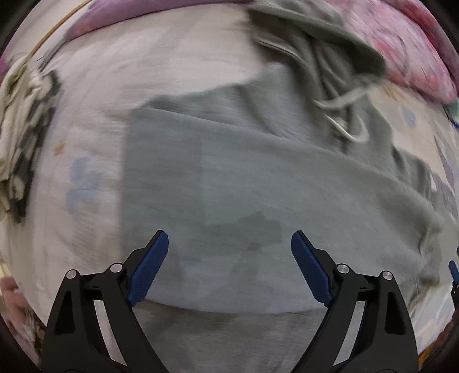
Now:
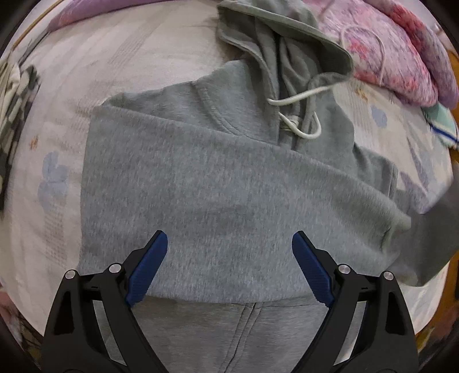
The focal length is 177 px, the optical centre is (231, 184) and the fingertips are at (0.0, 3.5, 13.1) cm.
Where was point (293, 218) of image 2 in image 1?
[345, 221]
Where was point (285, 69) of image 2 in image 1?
[324, 71]
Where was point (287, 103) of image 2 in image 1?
[334, 105]
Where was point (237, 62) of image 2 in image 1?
[279, 64]
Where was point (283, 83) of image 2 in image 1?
[323, 85]
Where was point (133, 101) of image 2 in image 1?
[177, 103]
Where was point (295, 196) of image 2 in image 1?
[346, 199]
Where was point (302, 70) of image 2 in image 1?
[340, 72]
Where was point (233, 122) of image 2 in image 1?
[284, 126]
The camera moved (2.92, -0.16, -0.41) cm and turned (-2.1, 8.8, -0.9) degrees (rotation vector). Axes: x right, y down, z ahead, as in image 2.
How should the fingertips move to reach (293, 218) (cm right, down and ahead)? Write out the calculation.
In image 1: (345, 221)
Lens distortion: too large to triangulate
Depth ≈ 17.8 cm
Right of the camera ≈ 6.6 cm
Down from the camera ≈ 3.6 cm
Offset = (right, down, depth) − fingertips = (6.6, 3.6, 17.8) − (0.0, 3.5, 13.1) = (6.6, 0.1, 4.7) cm
Between the fingers? no
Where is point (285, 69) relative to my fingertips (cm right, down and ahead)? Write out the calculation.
In image 1: (324, 71)
Lens distortion: too large to triangulate
Depth ≈ 19.6 cm
Right of the camera ≈ 7.4 cm
Down from the camera ≈ -15.9 cm
Offset = (right, down, depth) − fingertips = (7.4, -15.9, 19.6) − (0.0, 3.5, 13.1) = (7.4, -19.4, 6.5) cm
Between the fingers? no
